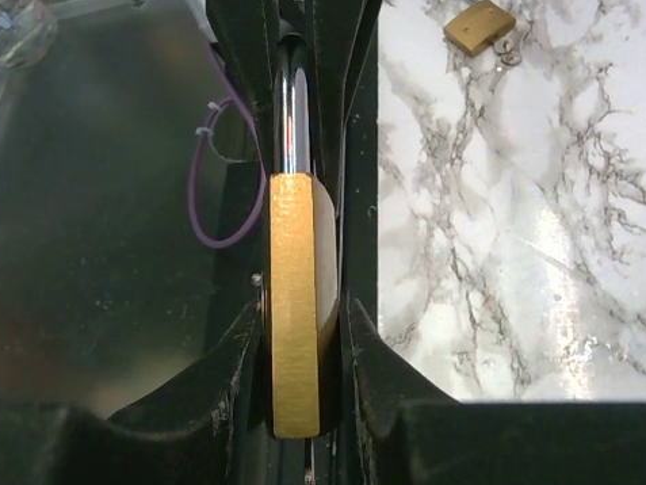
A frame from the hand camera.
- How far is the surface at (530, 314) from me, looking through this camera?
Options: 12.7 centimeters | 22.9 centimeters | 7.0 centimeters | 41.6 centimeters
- 41.6 centimeters
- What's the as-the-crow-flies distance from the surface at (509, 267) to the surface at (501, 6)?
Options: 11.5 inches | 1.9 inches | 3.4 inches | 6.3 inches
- 11.5 inches
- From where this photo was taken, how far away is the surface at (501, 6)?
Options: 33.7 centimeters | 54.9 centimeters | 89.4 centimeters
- 54.9 centimeters
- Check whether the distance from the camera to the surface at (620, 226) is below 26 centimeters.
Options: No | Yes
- No
